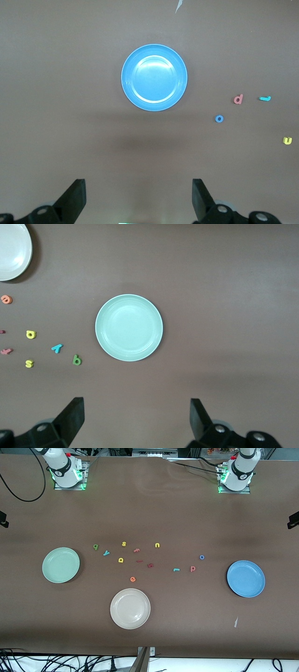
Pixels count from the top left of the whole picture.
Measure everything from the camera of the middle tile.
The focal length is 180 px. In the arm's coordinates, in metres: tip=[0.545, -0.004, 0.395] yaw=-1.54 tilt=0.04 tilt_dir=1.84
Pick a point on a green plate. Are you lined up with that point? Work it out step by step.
Green plate: pixel (129, 328)
Going straight down, the gripper lands at: (150, 340)
Offset right in the picture ≈ -0.064 m
Offset up in the picture ≈ 0.039 m
Picture right, in the arm's axes = (cos(yaw), sin(yaw)) = (cos(-1.54), sin(-1.54)) = (0.031, -1.000)
Picture up, in the arm's axes = (-sin(yaw), cos(yaw)) = (1.000, 0.031)
Move = offset right · picture right + offset up · picture up = -0.064 · (0.031, -1.000) + 0.039 · (1.000, 0.031) = (0.037, 0.065) m
Target = tip + move = (0.545, -0.004) + (0.037, 0.065) = (0.582, 0.061) m
Length of the move = √(0.037² + 0.065²) = 0.075 m
Lined up (within 0.02 m)? 0.075 ≥ 0.02, so no
